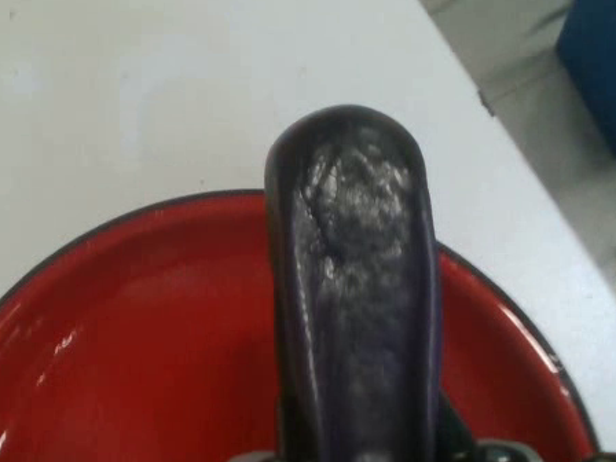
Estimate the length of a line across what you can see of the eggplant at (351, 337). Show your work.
Actual span ≈ 3.2 cm
Edge pixels: (277, 342), (439, 333)
Span in pixels = √((439 - 277)² + (342 - 333)²) = 162 px
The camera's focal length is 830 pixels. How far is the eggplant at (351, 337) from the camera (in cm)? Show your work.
Depth = focal length · actual span / span in pixels = 830 · 3.2 / 162 = 16.4 cm
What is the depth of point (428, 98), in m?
0.353
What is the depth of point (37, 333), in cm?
32.7
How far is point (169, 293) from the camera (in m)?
0.336
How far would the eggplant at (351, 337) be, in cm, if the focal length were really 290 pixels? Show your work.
Depth = focal length · actual span / span in pixels = 290 · 3.2 / 162 = 5.7 cm
